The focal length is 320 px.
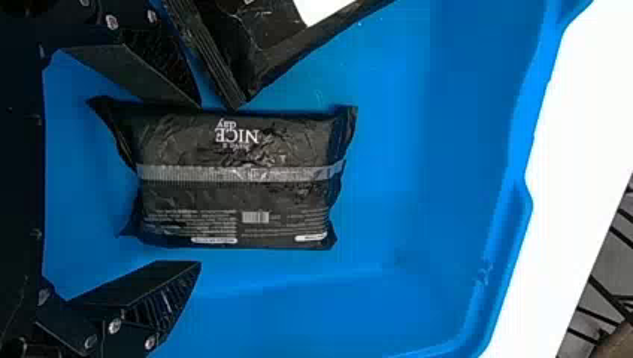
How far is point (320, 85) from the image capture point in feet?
0.620

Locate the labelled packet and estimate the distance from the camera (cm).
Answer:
(262, 45), 15.1 cm

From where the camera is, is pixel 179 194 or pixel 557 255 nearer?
pixel 179 194

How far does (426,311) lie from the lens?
0.725ft

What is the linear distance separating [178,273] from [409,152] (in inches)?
6.24

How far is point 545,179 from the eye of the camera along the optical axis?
26.0 centimetres

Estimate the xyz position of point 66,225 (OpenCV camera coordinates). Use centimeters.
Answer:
(-14.4, 2.8, 18.3)

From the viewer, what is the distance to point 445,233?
206 millimetres

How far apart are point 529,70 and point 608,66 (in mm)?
152

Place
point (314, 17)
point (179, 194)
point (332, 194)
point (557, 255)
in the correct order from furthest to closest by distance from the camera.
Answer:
point (557, 255) > point (332, 194) > point (179, 194) > point (314, 17)

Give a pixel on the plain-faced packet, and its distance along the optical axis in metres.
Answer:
(239, 182), 0.171 metres

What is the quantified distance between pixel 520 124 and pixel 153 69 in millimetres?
167

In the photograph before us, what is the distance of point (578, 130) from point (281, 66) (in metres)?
0.239

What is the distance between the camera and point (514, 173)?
0.528 ft

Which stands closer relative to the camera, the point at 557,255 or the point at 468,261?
the point at 468,261

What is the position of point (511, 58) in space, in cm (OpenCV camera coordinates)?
(9.0, -5.5, 14.8)

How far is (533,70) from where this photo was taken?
5.56 inches

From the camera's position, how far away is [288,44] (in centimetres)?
15.3

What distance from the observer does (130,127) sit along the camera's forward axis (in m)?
0.161
